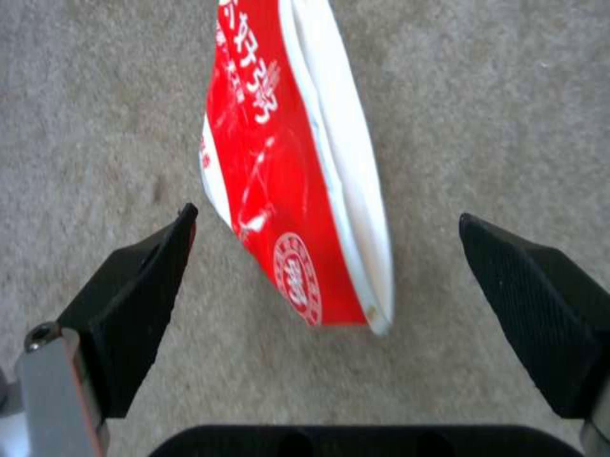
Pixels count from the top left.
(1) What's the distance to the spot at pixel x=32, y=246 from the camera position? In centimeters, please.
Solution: The depth is 18.3 centimetres.
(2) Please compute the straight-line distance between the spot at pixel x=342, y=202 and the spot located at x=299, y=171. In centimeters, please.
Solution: 3.0 centimetres
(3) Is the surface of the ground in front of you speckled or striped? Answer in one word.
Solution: Speckled
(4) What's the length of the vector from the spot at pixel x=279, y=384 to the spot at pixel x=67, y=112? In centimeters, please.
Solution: Approximately 18.0 centimetres.
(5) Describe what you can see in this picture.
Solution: A shiny red and white packet with white Chinese-style lettering lies on a rough grey-brown surface between two black gripper fingers.
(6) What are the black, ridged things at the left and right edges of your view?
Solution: Your gripper's fingers
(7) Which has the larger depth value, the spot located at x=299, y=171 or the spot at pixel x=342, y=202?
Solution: The spot located at x=299, y=171 is the more distant one.
